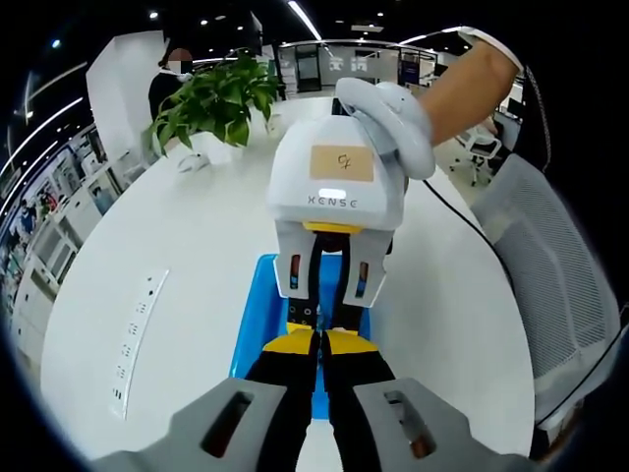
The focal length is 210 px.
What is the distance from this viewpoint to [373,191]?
77 millimetres

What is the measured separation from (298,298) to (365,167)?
11.2cm

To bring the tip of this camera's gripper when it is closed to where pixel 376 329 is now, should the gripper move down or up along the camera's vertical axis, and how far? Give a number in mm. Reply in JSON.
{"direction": "down", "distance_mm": 48}

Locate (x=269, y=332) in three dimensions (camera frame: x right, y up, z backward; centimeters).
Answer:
(-5.5, -11.0, -21.8)

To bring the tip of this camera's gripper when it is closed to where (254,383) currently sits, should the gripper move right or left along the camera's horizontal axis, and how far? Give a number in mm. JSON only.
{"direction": "left", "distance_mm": 25}

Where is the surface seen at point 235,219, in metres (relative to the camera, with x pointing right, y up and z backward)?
(-0.155, 0.034, -0.372)

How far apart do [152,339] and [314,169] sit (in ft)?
1.059

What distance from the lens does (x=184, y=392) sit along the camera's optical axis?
159 millimetres

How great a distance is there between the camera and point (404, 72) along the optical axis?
378.1 cm

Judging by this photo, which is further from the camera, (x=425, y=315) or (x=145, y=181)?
(x=145, y=181)

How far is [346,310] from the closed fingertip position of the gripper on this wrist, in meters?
0.040

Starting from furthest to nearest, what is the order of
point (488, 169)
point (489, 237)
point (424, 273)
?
point (488, 169) → point (489, 237) → point (424, 273)

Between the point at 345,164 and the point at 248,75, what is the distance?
0.569 m

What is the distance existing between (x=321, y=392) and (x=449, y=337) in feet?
0.531

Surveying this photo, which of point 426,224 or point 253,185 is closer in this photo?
point 426,224

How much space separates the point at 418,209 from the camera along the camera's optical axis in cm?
35.4

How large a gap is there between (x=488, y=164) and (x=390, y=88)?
9.159 ft

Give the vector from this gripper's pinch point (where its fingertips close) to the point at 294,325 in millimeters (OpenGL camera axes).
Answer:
(-22, -12, -40)

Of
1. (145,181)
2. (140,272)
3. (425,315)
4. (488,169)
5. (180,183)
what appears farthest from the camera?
(488,169)

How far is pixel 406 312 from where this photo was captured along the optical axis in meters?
0.226

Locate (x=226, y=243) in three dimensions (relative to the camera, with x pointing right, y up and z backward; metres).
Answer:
(-0.155, -0.010, -0.331)

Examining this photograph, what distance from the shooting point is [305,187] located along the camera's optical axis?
0.262 feet

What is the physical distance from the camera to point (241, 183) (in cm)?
46.6

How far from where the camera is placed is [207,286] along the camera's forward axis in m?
0.271

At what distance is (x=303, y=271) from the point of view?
152 mm

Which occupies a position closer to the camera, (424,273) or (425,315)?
(425,315)

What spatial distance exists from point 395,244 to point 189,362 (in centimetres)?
33.7
